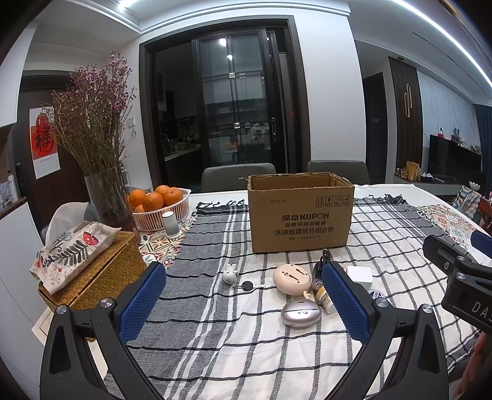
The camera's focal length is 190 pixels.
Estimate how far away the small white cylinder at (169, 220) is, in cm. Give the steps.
Real size ≈ 8.3 cm
Edge pixels: (166, 211), (175, 238)
Size in pixels = √((175 − 166)² + (238 − 211)²) = 28 px
Distance from the camera = focal length × real size ÷ size in pixels = 190 × 8.3 ÷ 28 = 56.3 cm
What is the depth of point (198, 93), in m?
1.511
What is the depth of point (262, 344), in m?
0.222
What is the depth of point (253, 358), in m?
0.202
